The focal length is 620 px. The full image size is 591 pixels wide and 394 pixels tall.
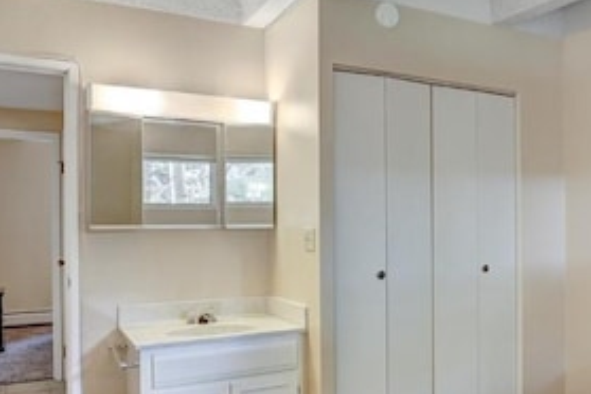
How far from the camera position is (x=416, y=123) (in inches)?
125

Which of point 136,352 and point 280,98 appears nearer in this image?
point 136,352

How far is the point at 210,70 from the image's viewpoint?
3.45 meters

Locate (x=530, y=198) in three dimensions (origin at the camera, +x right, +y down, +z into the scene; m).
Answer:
(1.36, 0.01, 3.39)

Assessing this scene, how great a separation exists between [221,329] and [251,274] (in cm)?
45

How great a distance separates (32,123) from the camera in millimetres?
5259

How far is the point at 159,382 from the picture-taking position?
2.78 meters

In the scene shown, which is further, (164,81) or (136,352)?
(164,81)

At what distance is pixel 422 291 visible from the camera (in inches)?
124

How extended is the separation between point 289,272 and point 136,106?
1.10 metres

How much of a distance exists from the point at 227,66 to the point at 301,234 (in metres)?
1.06

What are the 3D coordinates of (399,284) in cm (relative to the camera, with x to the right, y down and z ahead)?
(54, 45, 309)

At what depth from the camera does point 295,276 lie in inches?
124

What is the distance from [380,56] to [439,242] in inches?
39.6

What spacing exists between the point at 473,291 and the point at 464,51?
1.31 m

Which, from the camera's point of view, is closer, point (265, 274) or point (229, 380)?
point (229, 380)

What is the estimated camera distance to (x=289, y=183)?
324cm

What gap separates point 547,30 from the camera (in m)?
3.49

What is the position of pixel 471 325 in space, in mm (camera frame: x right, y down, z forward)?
(970, 704, 3238)

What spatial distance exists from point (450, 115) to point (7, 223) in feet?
21.2

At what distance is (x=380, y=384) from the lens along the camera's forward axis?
3.03m
